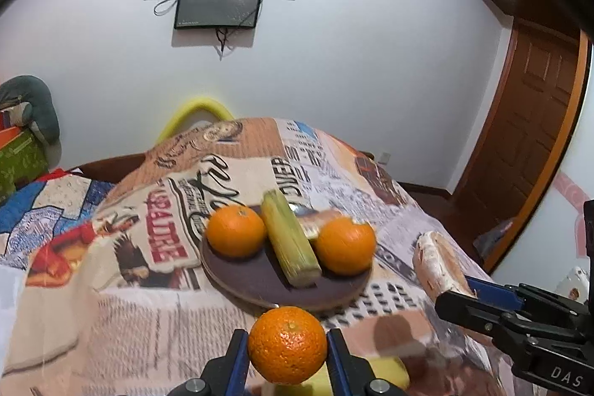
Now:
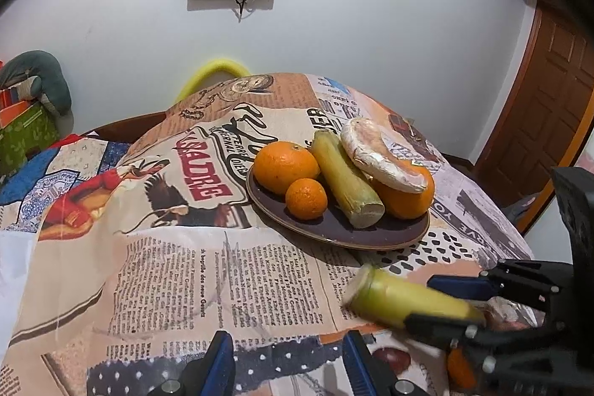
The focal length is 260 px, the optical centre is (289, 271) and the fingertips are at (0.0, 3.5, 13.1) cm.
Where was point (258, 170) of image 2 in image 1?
[209, 234]
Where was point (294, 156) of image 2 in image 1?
[239, 222]
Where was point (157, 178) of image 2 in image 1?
[124, 238]
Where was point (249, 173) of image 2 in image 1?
[204, 234]
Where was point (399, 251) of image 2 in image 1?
[337, 307]
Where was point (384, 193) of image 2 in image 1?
[322, 255]
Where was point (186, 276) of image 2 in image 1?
[144, 333]
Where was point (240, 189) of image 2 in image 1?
[194, 251]
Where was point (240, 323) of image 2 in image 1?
[184, 376]
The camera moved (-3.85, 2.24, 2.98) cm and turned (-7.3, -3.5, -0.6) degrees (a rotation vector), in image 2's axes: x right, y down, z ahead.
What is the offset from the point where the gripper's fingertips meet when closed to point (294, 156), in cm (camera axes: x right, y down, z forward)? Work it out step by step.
Same point in image 1: (239, 222)
Lens distortion: small
Without the rotation = (239, 222) rotated by (7.3, 3.5, 0.6) degrees = (255, 187)
Shift in x = 255 − 294 = -39 px
Pixels from centre = 255 − 289 = -34 px
Depth = (focal length × move right − pixels from centre × move ahead) ÷ shift = (260 × (-3.85) − (-34) × 2.98) ÷ (-39) = (-1001 − (-101.32)) ÷ (-39) = -899.68 ÷ (-39) = 23.1 cm
Right of the camera ≈ 0.5 cm
Down from the camera ≈ -10.9 cm
From the fingertips = (right, down, depth) − fingertips = (0.5, -10.9, 23.1) − (0.0, 3.5, 13.1) = (0.5, -14.4, 10.0) cm
Would closing now pinch that exact spot? no
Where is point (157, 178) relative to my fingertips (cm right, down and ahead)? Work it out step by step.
Same point in image 1: (124, 238)
Lens distortion: too large to triangulate
Depth by eye ≈ 22.7 cm
Right of the camera ≈ -13.5 cm
Down from the camera ≈ -9.4 cm
From the fingertips = (right, down, depth) − fingertips = (-13.5, -9.4, 22.7) − (0.0, 3.5, 13.1) = (-13.5, -12.9, 9.6) cm
Would closing now pinch that exact spot? no
